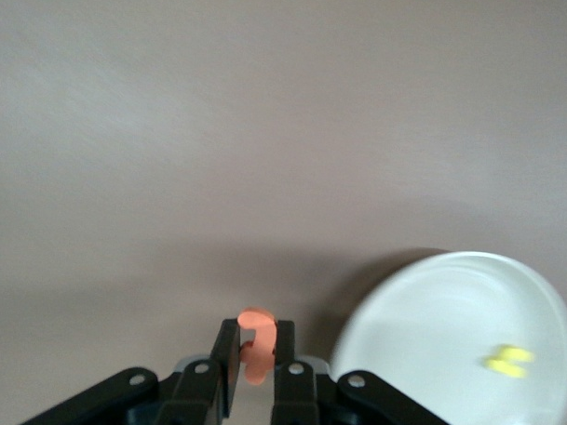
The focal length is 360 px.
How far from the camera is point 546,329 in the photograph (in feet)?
0.939

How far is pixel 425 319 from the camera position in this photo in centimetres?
28.0

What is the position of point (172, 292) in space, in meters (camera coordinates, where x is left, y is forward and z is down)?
(0.077, 0.251, 0.056)

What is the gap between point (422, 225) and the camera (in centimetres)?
27.9

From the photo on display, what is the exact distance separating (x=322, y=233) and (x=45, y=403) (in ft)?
0.731

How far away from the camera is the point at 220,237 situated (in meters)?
0.254

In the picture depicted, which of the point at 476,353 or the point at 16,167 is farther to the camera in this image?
the point at 476,353

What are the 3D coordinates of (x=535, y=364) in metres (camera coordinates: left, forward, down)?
(-0.208, 0.294, 0.125)

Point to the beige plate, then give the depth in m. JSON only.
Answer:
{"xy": [429, 332], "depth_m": 0.282}

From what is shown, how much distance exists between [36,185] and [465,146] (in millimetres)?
308

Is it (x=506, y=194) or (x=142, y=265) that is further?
(x=506, y=194)

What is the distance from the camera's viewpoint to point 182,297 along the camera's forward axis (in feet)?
0.828

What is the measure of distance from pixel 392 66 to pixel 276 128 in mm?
99

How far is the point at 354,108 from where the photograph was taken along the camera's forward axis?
10.34 inches

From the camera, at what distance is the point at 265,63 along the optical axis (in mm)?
250

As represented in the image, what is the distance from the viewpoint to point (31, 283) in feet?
0.770

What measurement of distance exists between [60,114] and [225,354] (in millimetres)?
196

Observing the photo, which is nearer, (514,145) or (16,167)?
(16,167)
